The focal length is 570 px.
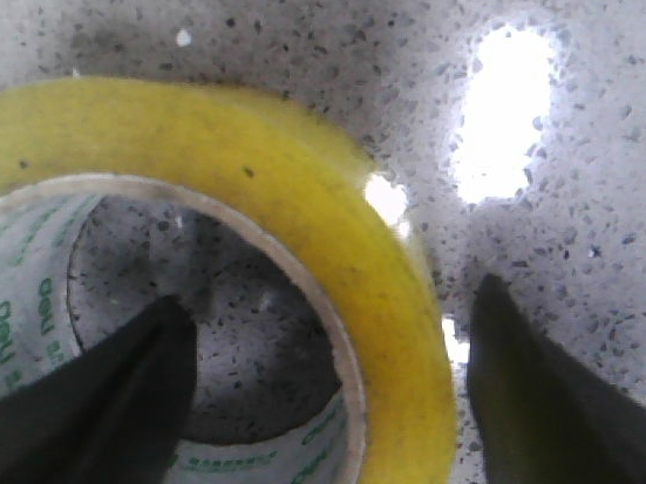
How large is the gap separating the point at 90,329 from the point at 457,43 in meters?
0.116

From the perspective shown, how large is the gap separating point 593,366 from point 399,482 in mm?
67

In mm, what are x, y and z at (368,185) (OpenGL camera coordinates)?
(8, 10, -100)

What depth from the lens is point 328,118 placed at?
0.432 ft

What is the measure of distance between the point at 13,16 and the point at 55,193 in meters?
0.068

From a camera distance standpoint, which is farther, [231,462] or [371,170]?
[231,462]

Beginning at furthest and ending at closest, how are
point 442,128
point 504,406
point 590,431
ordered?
1. point 442,128
2. point 504,406
3. point 590,431

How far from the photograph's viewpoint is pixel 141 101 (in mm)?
88

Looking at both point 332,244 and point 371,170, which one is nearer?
point 332,244

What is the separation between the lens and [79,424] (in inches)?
2.97

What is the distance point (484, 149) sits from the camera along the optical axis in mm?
129

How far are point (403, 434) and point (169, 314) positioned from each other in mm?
46

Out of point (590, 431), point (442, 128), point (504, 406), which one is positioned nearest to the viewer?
point (590, 431)

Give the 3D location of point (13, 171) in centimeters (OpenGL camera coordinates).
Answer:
(-4.9, 1.1, -9.3)

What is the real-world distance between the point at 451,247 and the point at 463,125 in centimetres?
2.9

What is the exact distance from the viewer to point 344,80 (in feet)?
0.424

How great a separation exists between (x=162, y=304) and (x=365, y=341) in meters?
0.040

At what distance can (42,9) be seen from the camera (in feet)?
0.441

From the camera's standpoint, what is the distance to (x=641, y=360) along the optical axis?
0.447ft

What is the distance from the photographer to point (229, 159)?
0.088 m

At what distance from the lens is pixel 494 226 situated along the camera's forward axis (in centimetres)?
13.3

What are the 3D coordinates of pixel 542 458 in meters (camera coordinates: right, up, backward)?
(0.033, -0.032, -0.087)

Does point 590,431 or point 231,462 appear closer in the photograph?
point 590,431
